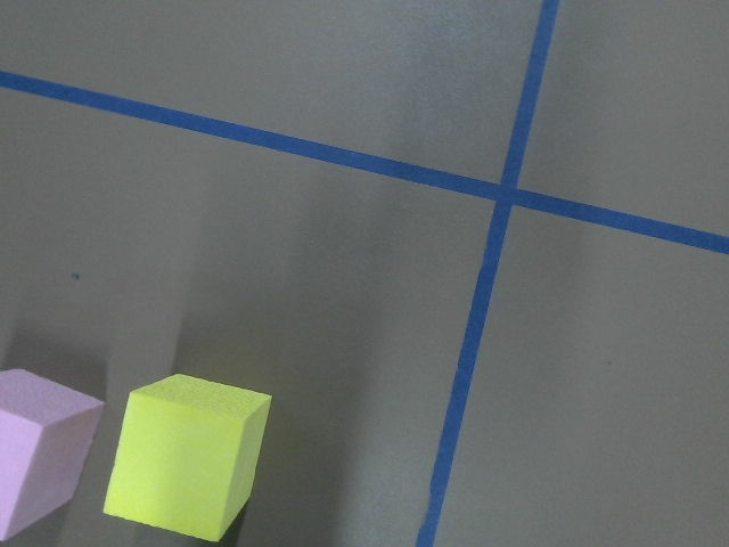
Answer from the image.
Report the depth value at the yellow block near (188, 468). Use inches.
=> 10.0 inches
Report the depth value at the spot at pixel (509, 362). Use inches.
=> 12.4 inches
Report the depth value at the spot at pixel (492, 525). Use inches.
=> 12.3 inches
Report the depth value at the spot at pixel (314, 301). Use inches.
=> 12.7 inches
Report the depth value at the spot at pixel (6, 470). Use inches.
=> 10.3 inches
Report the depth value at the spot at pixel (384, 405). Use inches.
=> 12.5 inches
